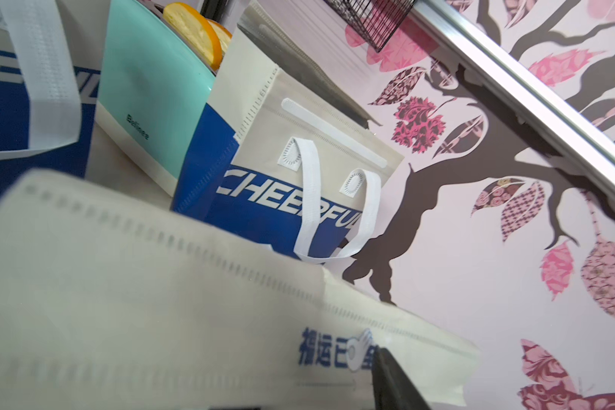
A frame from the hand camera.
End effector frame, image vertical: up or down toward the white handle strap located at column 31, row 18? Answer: Up.
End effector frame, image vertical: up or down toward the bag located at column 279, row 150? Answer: Up.
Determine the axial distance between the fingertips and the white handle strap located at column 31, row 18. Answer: Something like 12.4 cm.
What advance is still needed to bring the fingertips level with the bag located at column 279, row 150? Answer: Still 17.7 cm.
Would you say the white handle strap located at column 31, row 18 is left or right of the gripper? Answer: It's left for the white handle strap located at column 31, row 18.
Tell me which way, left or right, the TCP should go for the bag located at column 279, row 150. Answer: Left, as far as I can tell.
